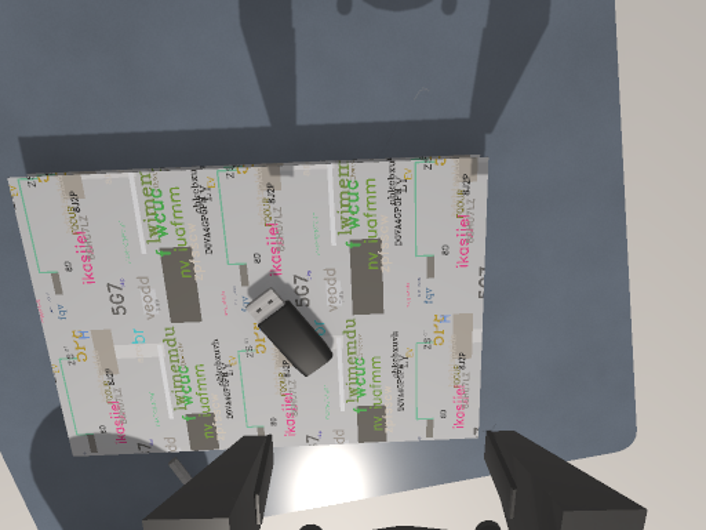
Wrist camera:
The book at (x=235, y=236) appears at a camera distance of 20.8 centimeters.
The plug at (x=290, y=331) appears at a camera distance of 21.2 centimeters.
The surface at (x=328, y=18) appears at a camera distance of 19.8 centimeters.
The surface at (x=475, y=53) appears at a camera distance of 20.3 centimeters.
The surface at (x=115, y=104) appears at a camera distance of 20.6 centimeters.
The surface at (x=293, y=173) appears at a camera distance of 20.1 centimeters.
